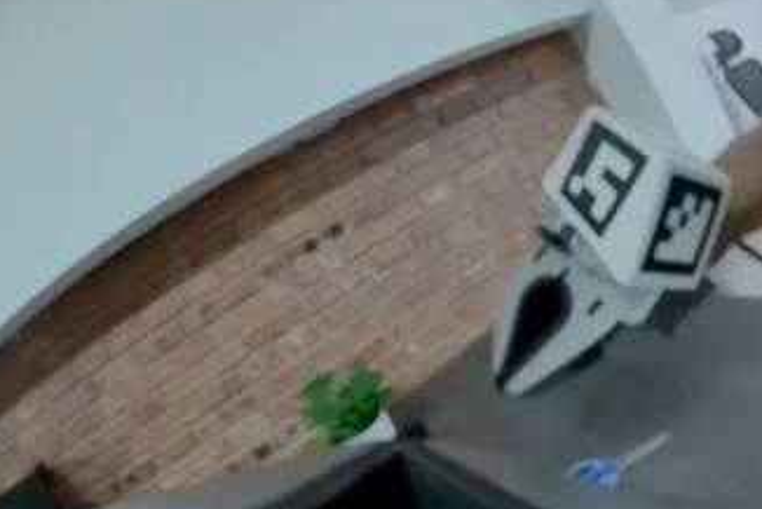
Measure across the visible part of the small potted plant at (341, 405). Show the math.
Actual size: about 16.0 cm
Edges: (303, 413), (388, 397)
Size in the image = sqrt((388 - 303)^2 + (413 - 397)^2) = 86 px
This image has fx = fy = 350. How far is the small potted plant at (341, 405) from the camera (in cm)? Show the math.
Distance = focal length * actual size / size in the image = 350 * 16.0 / 86 = 65.1 cm
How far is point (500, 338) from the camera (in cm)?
26.1
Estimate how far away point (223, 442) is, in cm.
76.1
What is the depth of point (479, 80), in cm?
93.6
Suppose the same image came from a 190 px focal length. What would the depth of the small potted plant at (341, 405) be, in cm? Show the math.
Distance = focal length * actual size / size in the image = 190 * 16.0 / 86 = 35.3 cm
